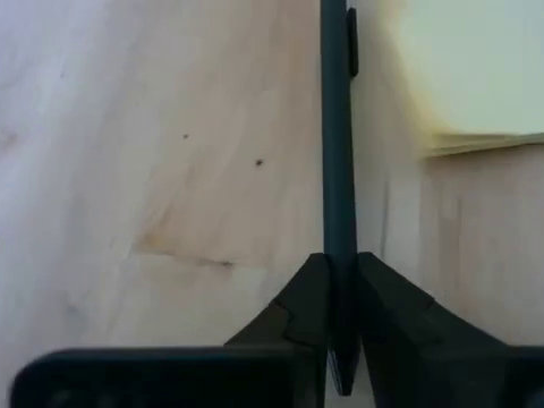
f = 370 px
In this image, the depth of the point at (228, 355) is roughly 3.5 centimetres.
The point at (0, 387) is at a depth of 9.3 centimetres.
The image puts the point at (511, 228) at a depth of 8.9 centimetres.
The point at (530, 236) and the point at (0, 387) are 13.6 centimetres apart.
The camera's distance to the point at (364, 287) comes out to 8.2 centimetres.
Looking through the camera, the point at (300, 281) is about 8.2 centimetres away.
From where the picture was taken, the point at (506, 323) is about 8.2 centimetres away.
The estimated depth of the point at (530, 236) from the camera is 8.8 centimetres.
